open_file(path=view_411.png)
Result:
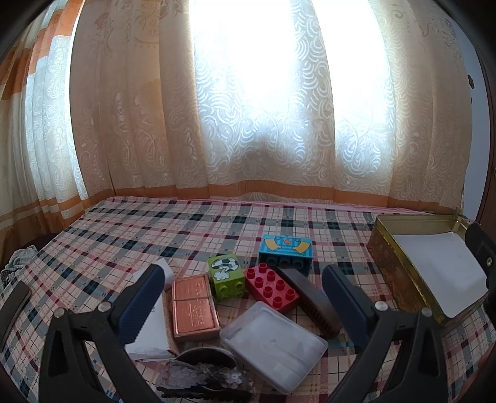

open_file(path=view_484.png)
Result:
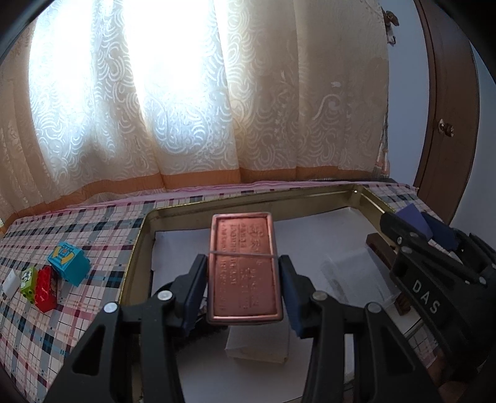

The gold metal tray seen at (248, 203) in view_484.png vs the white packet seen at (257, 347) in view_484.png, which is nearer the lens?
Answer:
the white packet
